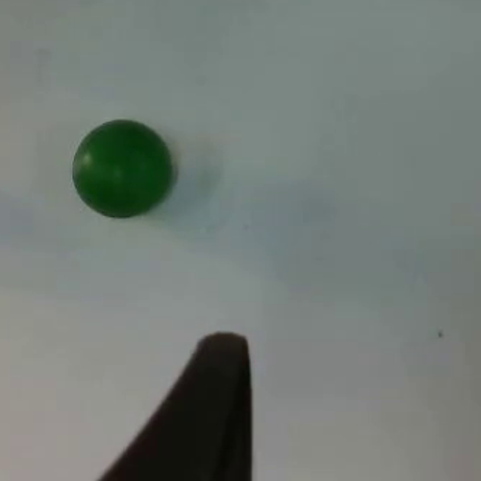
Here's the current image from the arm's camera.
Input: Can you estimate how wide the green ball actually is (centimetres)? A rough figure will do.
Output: 4cm.
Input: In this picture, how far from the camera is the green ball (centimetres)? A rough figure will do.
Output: 38cm.
